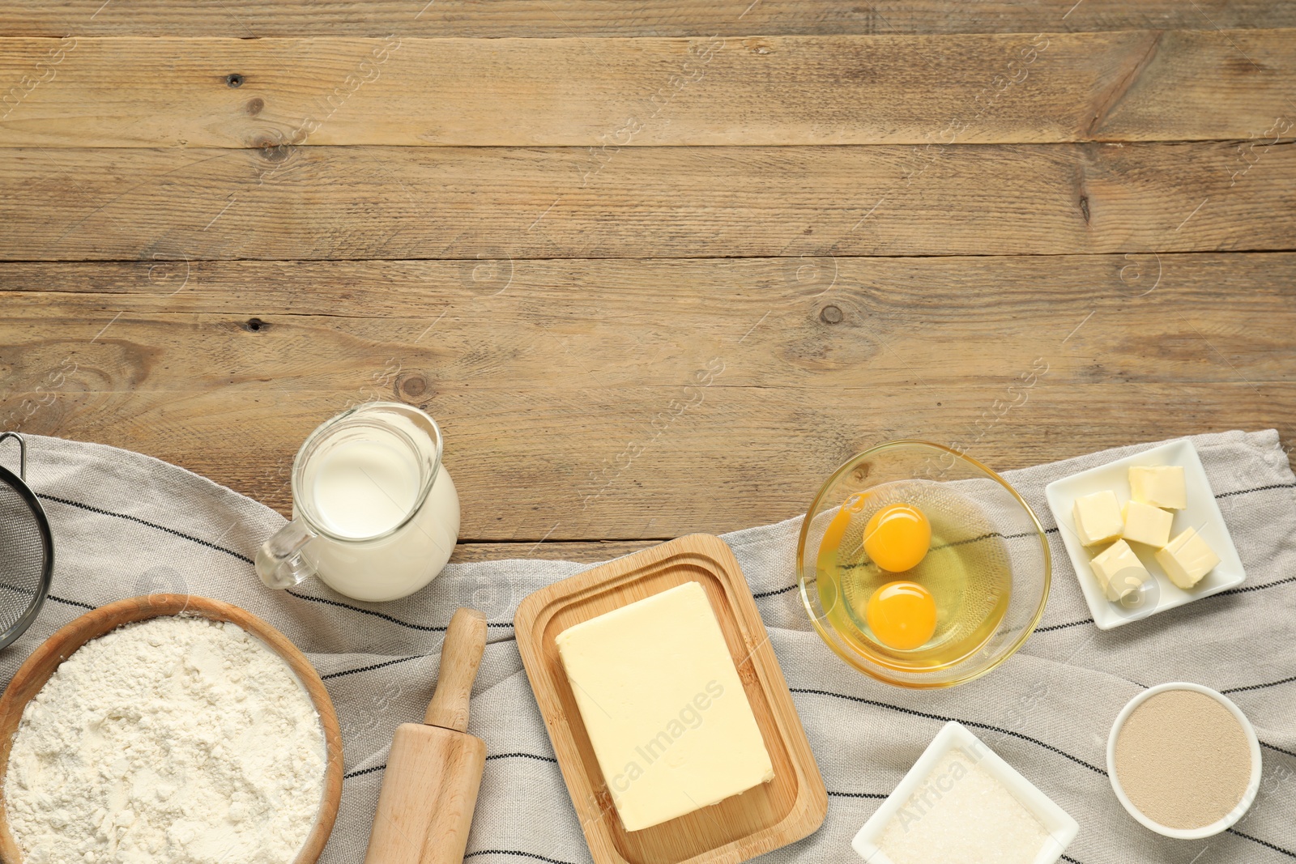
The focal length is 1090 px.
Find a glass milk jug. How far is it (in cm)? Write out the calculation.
Pixel: (368, 505)
Edges: (291, 585), (425, 414)
Apparent size = √((425 - 291)² + (585 - 414)²) = 217 px
Actual size ≈ 10.7 cm
Distance from the camera = focal length × actual size / apparent size = 1090 × 10.7 / 217 = 53.7 cm
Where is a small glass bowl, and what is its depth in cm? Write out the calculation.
Pixel: (982, 529)
Edges: (833, 472), (1030, 632)
Apparent size = √((1030 - 833)² + (632 - 472)²) = 254 px
Actual size ≈ 14.0 cm
Distance from the camera = focal length × actual size / apparent size = 1090 × 14.0 / 254 = 60.1 cm
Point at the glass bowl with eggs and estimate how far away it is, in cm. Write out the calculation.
Pixel: (922, 565)
Edges: (813, 503), (1030, 630)
Apparent size = √((1030 - 813)² + (630 - 503)²) = 251 px
Actual size ≈ 14.0 cm
Distance from the camera = focal length × actual size / apparent size = 1090 × 14.0 / 251 = 60.8 cm
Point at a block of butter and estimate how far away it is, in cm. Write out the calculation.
Pixel: (664, 706)
Edges: (628, 608), (700, 807)
Apparent size = √((700 - 628)² + (807 - 608)²) = 212 px
Actual size ≈ 11.1 cm
Distance from the camera = focal length × actual size / apparent size = 1090 × 11.1 / 212 = 57.1 cm
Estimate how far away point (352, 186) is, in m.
0.63
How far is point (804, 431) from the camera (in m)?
0.63
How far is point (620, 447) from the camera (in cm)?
62.2
